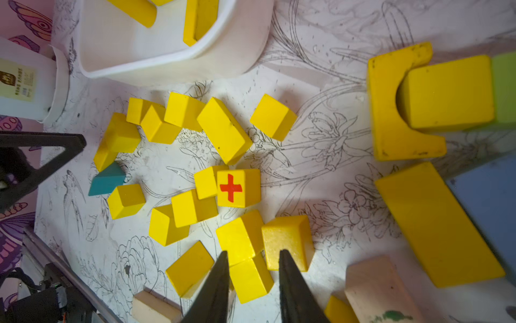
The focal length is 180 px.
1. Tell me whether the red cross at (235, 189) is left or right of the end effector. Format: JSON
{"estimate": "left"}
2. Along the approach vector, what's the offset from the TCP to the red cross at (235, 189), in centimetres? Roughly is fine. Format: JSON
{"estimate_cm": 6}
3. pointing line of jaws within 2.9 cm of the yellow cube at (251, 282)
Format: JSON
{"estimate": false}
